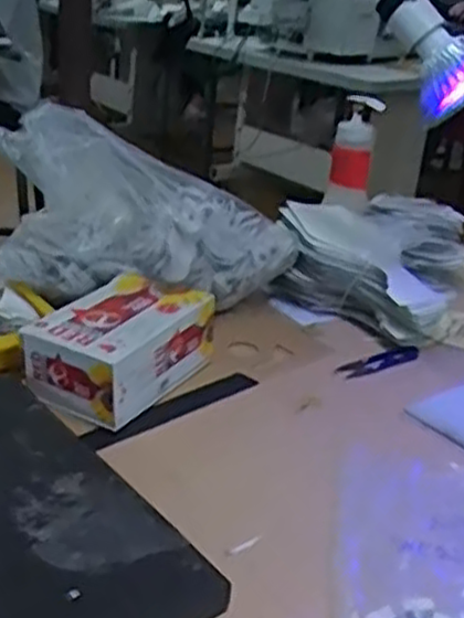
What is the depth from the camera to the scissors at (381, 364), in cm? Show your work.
Edge pixels: (336, 373), (417, 347)
Physical size across the line of sight ≈ 8.6 cm
Size in pixels = √((417 - 336)² + (373 - 347)²) = 85 px
Focal length ≈ 810 px
Distance = focal length · physical size / size in pixels = 810 · 8.6 / 85 = 82.0 cm
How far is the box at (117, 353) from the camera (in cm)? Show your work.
Edge pixels: (34, 395), (214, 297)
Physical size across the line of sight ≈ 19.2 cm
Size in pixels = √((214 - 34)² + (395 - 297)²) = 205 px
Distance = focal length · physical size / size in pixels = 810 · 19.2 / 205 = 75.9 cm
